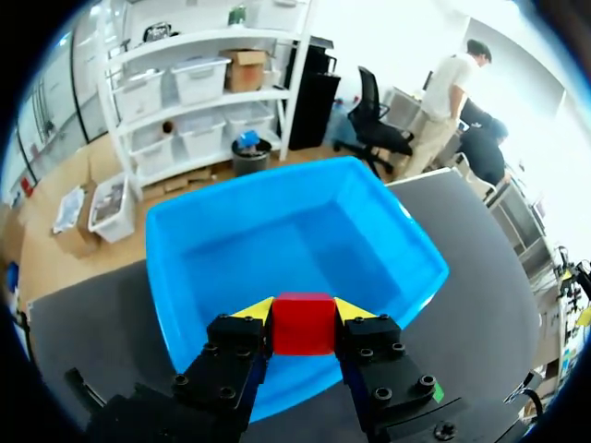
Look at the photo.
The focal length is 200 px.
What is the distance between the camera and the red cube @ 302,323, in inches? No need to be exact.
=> 4 inches
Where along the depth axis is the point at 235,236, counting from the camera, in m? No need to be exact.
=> 0.20 meters
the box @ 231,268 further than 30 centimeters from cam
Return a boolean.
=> False
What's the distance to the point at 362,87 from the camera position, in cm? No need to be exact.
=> 108 centimeters
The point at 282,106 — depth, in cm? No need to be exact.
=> 118 centimeters
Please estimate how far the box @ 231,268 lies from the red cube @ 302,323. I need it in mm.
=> 114 millimeters
